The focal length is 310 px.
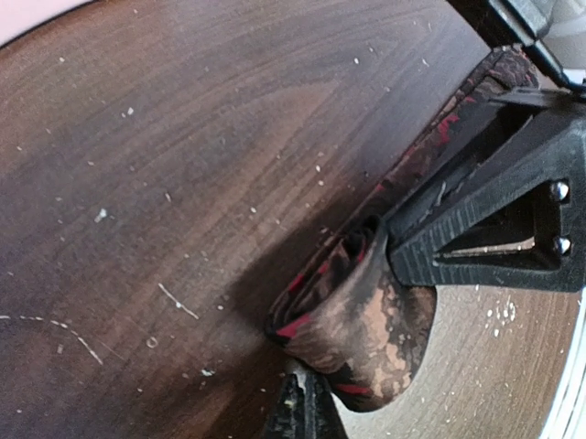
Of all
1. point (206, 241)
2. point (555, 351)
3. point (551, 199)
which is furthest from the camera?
point (555, 351)

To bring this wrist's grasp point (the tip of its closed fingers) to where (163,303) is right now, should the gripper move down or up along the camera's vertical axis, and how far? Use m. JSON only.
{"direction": "up", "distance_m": 0.026}

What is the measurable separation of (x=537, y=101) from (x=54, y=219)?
18.9 cm

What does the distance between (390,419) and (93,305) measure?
128 millimetres

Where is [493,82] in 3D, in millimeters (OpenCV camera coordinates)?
(170, -129, 216)

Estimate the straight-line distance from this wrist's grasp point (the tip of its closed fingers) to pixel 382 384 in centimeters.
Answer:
2.6

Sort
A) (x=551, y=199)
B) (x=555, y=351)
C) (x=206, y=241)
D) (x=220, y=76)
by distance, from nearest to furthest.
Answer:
(x=551, y=199)
(x=206, y=241)
(x=220, y=76)
(x=555, y=351)

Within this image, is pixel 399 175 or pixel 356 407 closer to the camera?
pixel 356 407

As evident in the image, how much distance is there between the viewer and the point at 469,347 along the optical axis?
137 millimetres

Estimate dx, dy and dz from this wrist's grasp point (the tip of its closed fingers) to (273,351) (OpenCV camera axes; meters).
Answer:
(-0.011, -0.007, 0.014)

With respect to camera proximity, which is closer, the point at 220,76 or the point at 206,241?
the point at 206,241

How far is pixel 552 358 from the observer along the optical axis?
0.161m

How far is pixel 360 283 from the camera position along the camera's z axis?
0.302ft

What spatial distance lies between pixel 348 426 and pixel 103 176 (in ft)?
0.462

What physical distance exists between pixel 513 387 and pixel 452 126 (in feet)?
0.562

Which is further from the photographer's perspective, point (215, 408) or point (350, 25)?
point (350, 25)

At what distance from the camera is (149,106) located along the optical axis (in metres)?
0.117

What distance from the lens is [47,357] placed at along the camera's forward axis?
78 mm

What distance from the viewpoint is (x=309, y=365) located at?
9.2cm

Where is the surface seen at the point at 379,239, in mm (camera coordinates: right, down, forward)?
(26, 4, 102)

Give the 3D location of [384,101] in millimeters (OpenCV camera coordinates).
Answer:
(47, -73, 163)

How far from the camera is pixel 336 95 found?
152mm

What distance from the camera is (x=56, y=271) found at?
88mm

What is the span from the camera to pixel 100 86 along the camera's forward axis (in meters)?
0.111

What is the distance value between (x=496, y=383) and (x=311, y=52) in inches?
8.60

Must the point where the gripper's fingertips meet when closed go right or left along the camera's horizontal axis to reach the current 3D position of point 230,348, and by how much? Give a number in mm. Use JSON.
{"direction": "left", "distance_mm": 27}

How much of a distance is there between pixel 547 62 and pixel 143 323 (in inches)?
6.81
